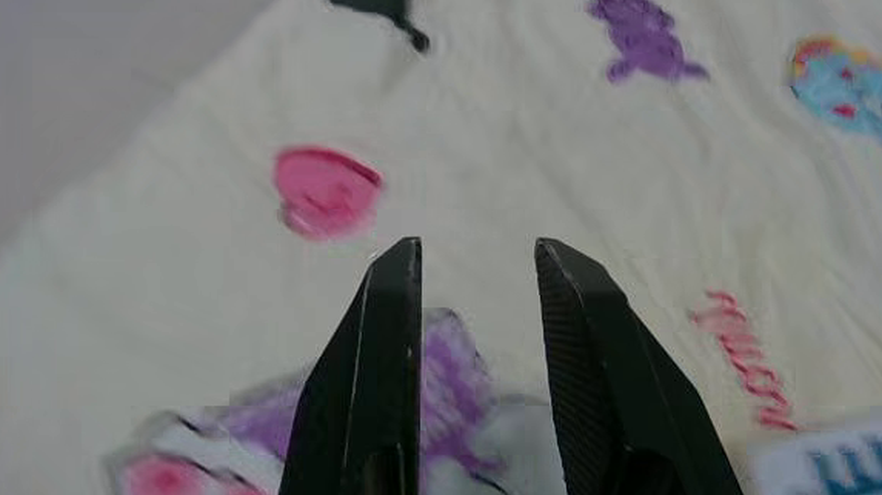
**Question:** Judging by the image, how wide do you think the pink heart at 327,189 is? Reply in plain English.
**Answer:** I'd put it at 5.8 cm.

